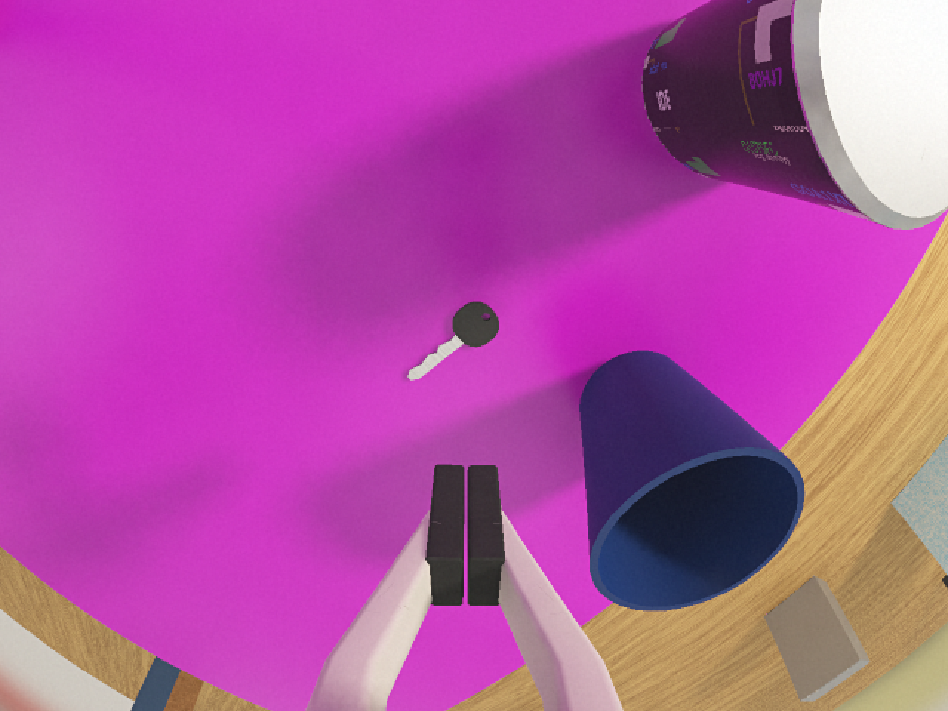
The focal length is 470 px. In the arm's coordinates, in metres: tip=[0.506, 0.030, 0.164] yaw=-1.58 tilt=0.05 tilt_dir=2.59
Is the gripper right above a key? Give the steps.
Key: pixel (464, 334)
Where the gripper would land: (472, 348)
Offset right in the image ≈ -0.003 m
Offset up in the image ≈ 0.008 m
Image right, in the arm's axes = (cos(yaw), sin(yaw)) = (cos(-1.58), sin(-1.58)) = (-0.009, -1.000)
Image up, in the arm's axes = (-sin(yaw), cos(yaw)) = (1.000, -0.009)
Move = offset right * image right + offset up * image up = -0.003 * (-0.009, -1.000) + 0.008 * (1.000, -0.009) = (0.008, 0.003) m
Goal = tip + move = (0.506, 0.030) + (0.008, 0.003) = (0.514, 0.033) m
Length of the move = sqrt(0.008^2 + 0.003^2) = 0.009 m
Lined up (within 0.02 m)? 0.009 < 0.02, so yes
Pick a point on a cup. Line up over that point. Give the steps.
Cup: pixel (692, 510)
Where the gripper would land: (472, 348)
Offset right in the image ≈ 0.099 m
Offset up in the image ≈ -0.052 m
Image right, in the arm's axes = (cos(yaw), sin(yaw)) = (cos(-1.58), sin(-1.58)) = (-0.009, -1.000)
Image up, in the arm's axes = (-sin(yaw), cos(yaw)) = (1.000, -0.009)
Move = offset right * image right + offset up * image up = 0.099 * (-0.009, -1.000) + (-0.052) * (1.000, -0.009) = (-0.053, -0.099) m
Goal = tip + move = (0.506, 0.030) + (-0.053, -0.099) = (0.453, -0.069) m
Length of the move = sqrt((-0.053)^2 + (-0.099)^2) = 0.112 m
Lined up before moving (within 0.02 m)? 0.112 >= 0.02, so no
